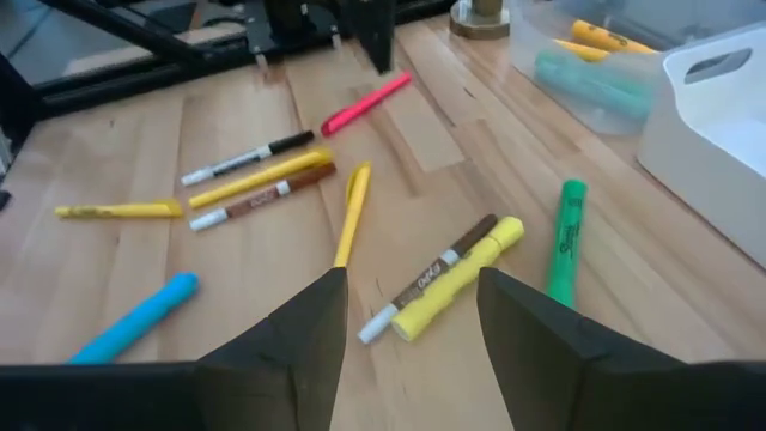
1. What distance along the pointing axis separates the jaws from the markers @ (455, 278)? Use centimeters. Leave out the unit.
13.4
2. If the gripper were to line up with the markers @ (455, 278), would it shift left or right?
right
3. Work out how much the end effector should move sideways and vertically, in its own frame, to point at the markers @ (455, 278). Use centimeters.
right by 3.9 / down by 7.4
